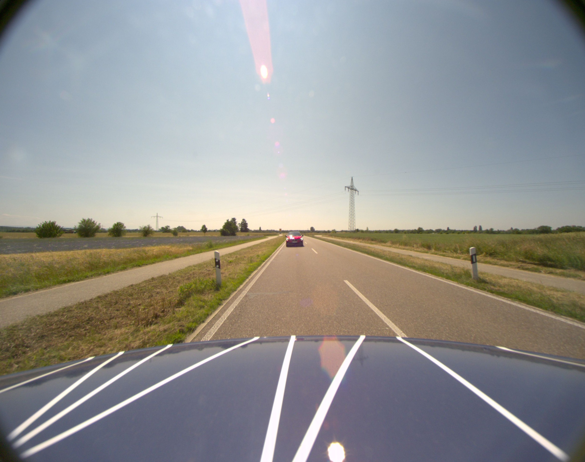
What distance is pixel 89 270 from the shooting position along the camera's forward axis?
914cm

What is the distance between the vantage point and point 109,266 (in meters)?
9.98

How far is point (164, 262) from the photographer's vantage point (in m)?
12.6

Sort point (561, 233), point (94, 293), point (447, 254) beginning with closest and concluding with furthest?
point (94, 293)
point (447, 254)
point (561, 233)

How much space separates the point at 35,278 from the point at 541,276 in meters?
19.3

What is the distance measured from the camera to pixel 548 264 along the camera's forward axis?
9.25 meters

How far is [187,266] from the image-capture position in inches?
433

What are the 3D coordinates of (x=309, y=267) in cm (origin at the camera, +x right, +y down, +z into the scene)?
(71, 156, 939)

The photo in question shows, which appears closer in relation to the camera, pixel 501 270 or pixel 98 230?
pixel 501 270

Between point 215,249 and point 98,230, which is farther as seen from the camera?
point 98,230

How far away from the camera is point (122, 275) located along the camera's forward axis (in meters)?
9.11

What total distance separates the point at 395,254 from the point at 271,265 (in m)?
9.39

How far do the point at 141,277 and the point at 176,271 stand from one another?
139 cm

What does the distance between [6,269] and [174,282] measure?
570cm

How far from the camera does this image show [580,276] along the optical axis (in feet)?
25.7

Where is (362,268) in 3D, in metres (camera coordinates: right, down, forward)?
(2.99, 1.53, 8.90)

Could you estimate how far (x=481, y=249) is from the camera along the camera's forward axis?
13.0 m

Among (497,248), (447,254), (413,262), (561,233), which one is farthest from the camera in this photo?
(561,233)

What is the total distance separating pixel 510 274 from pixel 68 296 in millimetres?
16234

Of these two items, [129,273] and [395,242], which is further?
[395,242]

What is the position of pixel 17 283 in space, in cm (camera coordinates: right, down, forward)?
(-887, 160, 659)

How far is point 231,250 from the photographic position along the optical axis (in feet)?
67.6

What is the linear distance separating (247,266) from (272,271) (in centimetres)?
166
